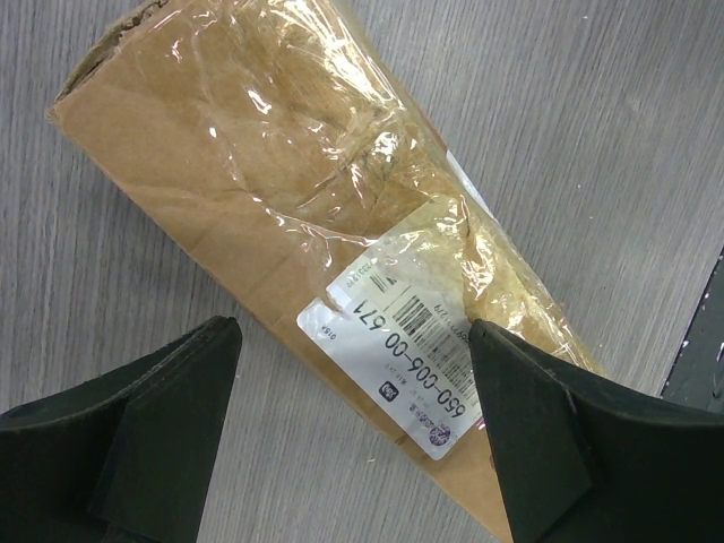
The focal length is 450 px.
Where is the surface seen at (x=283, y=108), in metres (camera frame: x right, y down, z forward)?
(-0.020, -0.042, 0.113)

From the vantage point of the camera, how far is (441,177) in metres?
0.126

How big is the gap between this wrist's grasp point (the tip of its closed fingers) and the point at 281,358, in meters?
0.071

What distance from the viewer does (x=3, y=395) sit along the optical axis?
0.183 m

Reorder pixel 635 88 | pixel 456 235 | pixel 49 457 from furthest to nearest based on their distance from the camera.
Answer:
1. pixel 635 88
2. pixel 456 235
3. pixel 49 457

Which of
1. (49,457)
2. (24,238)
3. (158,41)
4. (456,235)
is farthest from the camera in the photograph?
(24,238)

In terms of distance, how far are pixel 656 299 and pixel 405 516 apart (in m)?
0.189

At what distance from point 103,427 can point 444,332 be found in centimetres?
9.4

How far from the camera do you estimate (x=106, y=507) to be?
72 mm

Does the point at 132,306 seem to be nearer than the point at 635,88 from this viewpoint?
Yes

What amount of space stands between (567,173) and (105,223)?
210 millimetres

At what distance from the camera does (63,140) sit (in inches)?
6.53

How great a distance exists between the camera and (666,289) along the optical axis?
9.89 inches

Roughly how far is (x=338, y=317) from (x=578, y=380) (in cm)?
6.2

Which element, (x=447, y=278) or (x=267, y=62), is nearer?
(x=267, y=62)

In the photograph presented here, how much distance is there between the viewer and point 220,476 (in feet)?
0.708

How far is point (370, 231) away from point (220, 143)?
45 millimetres

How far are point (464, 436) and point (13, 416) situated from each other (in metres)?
0.125

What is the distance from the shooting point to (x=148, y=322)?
19.0cm

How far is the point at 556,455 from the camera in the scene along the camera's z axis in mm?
86

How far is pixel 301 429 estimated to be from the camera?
0.720 ft

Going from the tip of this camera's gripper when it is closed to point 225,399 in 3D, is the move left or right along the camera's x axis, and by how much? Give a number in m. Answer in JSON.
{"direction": "left", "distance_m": 0.039}

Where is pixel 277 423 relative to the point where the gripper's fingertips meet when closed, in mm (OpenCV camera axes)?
(-38, 55, 66)

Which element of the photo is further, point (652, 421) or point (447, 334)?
point (447, 334)

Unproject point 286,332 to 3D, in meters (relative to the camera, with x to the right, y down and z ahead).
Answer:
(-0.021, 0.016, 0.123)

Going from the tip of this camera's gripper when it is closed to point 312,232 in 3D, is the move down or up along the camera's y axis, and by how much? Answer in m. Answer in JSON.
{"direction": "up", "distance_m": 0.029}

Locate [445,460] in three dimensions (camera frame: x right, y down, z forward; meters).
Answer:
(0.028, 0.064, 0.152)
